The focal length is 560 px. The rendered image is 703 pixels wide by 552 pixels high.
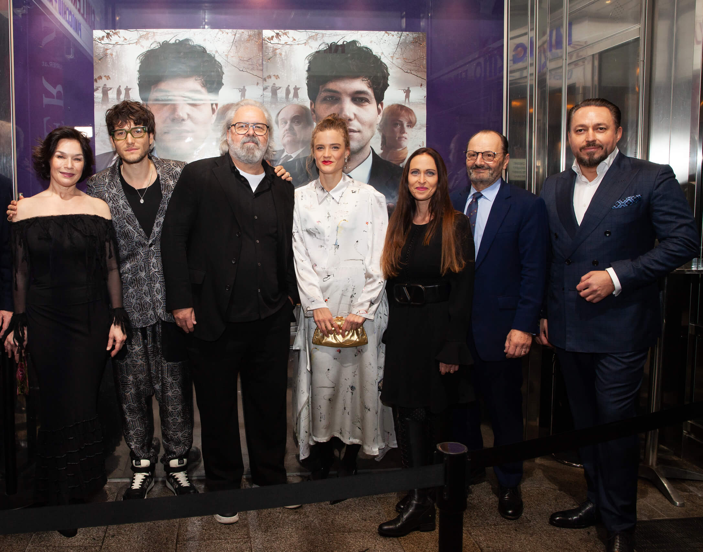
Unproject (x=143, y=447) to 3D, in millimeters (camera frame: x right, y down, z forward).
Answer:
(-1096, 906, 2969)

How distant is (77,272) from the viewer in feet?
8.63

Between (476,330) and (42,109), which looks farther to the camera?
(42,109)

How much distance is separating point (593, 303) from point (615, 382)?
36 cm

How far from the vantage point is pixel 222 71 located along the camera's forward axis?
133 inches

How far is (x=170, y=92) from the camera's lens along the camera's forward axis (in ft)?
10.9

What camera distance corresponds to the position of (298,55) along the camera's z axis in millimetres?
3426

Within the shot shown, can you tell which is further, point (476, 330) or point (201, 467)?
point (201, 467)

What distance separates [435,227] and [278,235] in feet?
2.56

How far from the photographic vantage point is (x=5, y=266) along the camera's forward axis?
273cm

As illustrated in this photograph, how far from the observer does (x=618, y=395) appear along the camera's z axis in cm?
248

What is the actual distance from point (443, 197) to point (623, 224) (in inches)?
31.1

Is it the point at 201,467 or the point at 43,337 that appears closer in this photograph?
the point at 43,337

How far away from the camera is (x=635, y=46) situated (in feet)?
11.5

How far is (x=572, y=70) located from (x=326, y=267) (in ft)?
7.20

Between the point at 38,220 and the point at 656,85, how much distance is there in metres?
3.52

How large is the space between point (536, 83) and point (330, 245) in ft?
6.39

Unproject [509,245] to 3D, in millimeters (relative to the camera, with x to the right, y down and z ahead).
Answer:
(753, -148, 2688)

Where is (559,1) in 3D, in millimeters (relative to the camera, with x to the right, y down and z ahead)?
(1337, -1767, 3621)

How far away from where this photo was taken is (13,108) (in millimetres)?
3211

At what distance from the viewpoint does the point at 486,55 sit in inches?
143
